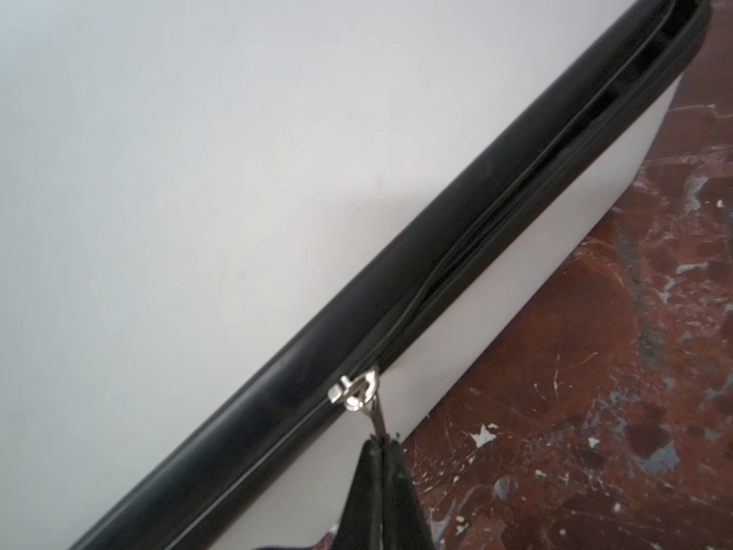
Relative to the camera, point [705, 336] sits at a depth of 15.2 centimeters.
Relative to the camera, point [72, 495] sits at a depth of 7.3 centimeters.
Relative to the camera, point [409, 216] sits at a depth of 8.3 centimeters.
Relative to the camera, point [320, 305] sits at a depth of 8.1 centimeters.
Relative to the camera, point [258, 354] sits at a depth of 7.9 centimeters.
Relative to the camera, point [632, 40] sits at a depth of 9.3 centimeters.
